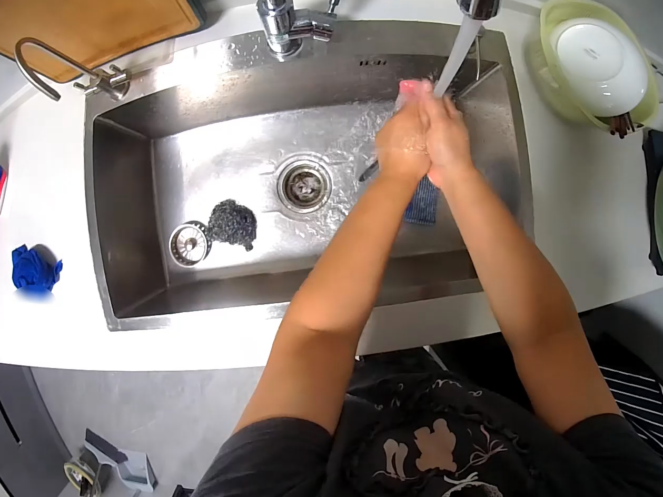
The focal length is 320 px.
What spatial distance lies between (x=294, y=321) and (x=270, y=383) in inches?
2.35

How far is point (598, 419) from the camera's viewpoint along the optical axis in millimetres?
164

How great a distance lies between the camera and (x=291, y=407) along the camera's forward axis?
0.22 meters

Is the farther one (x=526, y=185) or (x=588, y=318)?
(x=588, y=318)

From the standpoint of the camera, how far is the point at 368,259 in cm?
30.2

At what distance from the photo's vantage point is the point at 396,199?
331 mm

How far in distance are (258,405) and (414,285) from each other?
443mm

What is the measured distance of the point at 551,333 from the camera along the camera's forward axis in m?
0.24

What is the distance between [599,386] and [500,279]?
0.498ft

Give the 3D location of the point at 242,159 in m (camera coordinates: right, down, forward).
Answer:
(-0.186, -0.186, 0.643)

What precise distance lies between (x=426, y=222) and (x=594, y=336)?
67.2 cm

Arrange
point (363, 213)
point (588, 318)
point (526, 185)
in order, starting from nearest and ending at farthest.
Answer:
point (363, 213), point (526, 185), point (588, 318)

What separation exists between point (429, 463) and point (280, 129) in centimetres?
62.9

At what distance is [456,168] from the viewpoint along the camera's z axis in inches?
12.58

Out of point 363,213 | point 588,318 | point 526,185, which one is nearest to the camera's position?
point 363,213

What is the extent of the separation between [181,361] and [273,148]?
1.477 ft

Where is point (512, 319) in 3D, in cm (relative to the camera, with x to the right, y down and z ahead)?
(18.0, 6.9, 28.0)

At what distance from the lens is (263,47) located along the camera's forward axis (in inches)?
16.34

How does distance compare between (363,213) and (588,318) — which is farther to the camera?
(588,318)

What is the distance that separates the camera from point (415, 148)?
1.109 ft

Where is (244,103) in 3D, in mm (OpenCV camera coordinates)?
(-172, -284, 569)

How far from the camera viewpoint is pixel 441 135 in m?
0.31
